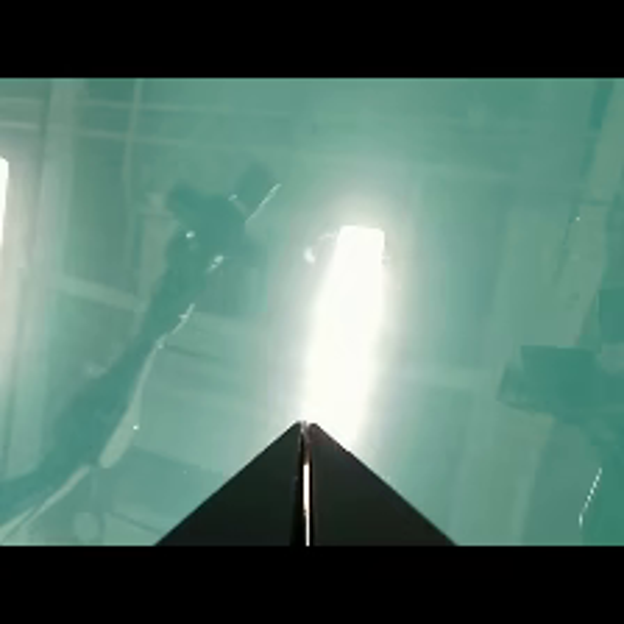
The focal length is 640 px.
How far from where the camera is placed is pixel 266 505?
0.12 metres

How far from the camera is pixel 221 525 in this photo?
0.360ft

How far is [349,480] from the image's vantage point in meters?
0.13

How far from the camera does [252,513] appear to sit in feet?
0.37

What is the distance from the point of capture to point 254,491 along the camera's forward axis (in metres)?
0.12

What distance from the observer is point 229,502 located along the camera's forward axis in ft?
0.39

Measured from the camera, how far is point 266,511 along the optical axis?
0.12 meters

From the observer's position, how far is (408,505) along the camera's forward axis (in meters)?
0.12

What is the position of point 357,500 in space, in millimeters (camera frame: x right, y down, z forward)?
(16, 29, 120)

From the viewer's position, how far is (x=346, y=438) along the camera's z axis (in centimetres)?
37.5
